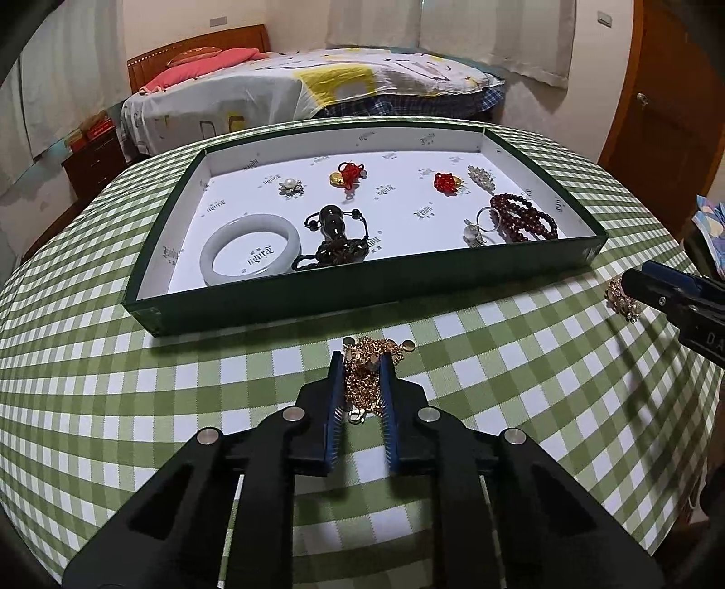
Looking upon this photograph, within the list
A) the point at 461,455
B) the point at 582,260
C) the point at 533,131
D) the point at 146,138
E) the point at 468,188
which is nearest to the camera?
the point at 461,455

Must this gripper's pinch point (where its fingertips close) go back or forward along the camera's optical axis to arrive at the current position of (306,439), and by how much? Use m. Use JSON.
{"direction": "back", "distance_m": 0.061}

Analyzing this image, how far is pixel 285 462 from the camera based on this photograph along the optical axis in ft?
0.20

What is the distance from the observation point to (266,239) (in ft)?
0.61

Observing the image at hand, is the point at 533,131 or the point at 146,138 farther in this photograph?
the point at 533,131

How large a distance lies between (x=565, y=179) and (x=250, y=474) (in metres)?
0.44

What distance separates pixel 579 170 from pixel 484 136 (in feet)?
0.74

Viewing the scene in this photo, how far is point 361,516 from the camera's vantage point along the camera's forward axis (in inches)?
3.38

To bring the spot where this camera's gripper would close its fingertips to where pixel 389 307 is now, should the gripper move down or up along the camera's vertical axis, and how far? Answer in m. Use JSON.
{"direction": "up", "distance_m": 0.027}

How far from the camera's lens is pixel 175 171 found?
1.041 feet

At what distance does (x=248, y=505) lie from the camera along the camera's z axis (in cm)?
4.4

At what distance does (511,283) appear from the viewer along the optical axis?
0.542 ft

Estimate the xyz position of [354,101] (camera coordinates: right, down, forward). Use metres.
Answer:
(-0.018, -0.419, 0.509)

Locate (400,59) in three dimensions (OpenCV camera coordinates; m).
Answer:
(0.158, -0.977, 0.862)

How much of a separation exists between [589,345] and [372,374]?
14.2 cm

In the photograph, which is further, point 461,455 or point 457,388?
point 457,388

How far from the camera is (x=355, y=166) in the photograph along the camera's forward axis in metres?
0.23

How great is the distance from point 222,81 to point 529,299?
2.568 feet

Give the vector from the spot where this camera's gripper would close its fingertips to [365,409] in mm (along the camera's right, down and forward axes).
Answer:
(2, 17, -15)

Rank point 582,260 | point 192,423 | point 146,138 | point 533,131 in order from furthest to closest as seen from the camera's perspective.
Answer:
point 533,131
point 146,138
point 582,260
point 192,423

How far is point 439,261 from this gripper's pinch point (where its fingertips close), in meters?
0.06

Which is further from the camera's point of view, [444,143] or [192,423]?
[444,143]

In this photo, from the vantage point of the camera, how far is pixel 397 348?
0.14 meters

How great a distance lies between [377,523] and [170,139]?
1.32 meters

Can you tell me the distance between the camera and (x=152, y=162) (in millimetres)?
361

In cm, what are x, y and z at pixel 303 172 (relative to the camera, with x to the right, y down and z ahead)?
(-5.7, -11.5, 24.8)

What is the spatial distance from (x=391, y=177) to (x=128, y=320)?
0.807 feet
